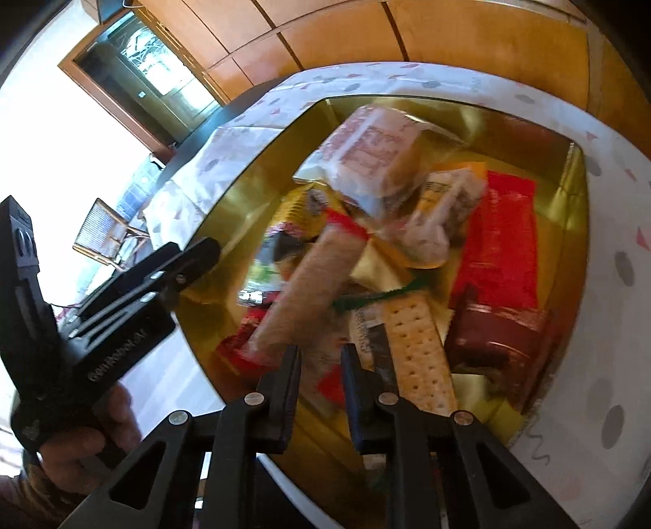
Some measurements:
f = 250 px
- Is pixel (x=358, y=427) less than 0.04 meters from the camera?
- No
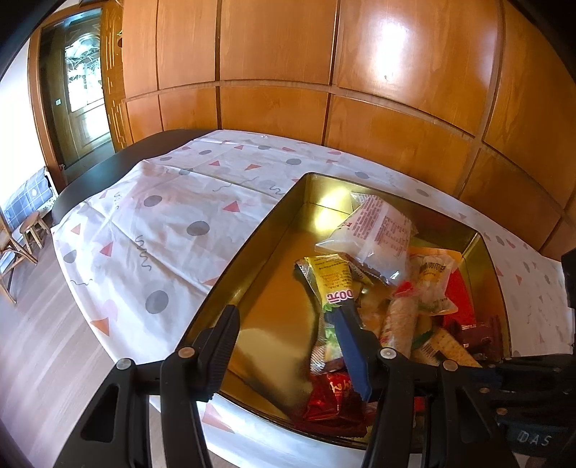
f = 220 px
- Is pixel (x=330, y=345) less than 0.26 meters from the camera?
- Yes
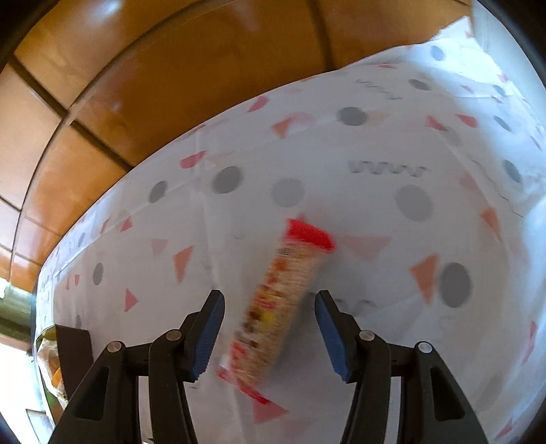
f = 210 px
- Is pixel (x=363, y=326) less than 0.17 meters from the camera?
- Yes
